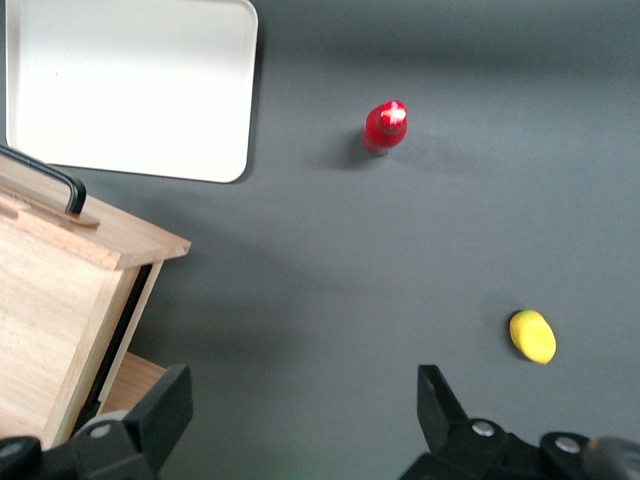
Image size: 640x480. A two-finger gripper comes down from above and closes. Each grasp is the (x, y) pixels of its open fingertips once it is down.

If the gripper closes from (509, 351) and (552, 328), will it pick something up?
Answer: Yes

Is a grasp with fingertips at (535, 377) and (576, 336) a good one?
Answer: No

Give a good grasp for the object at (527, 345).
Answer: [[508, 350], [550, 323]]

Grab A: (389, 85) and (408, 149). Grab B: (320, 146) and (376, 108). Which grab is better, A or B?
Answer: A

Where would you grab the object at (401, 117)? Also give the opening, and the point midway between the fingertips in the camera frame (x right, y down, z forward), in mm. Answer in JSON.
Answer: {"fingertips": [[367, 109], [408, 138]], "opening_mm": 57, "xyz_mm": [71, -131, 432]}

